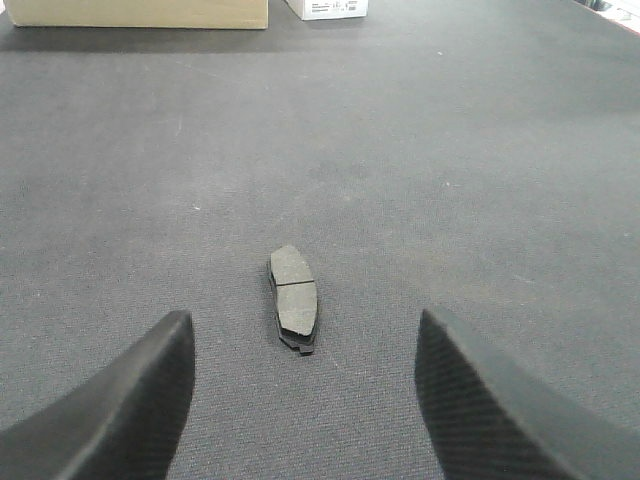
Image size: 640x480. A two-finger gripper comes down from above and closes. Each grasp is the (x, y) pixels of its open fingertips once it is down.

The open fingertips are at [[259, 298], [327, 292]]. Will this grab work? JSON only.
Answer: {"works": true}

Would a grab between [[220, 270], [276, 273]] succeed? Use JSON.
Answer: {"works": false, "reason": "finger_hits_object"}

